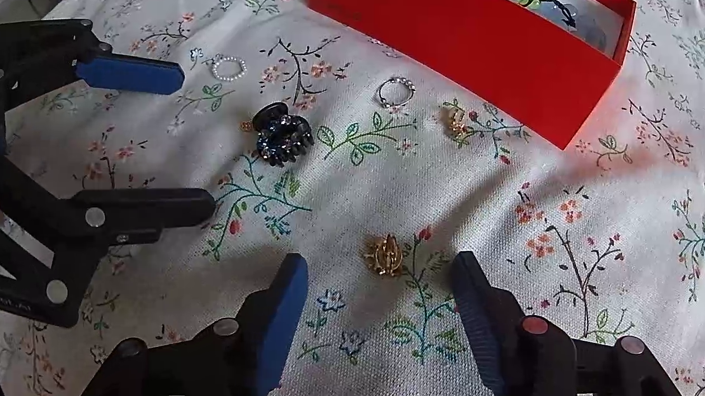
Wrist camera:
**For a person standing where the camera is and facing the same way, which hand, left or right, is farther from the red box near x=474, y=36? Return JSON.**
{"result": "left"}

**Pushed sideways the long way to the frame's border, which border does the red box near x=474, y=36 hit, left or right? Return JSON.**
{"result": "left"}

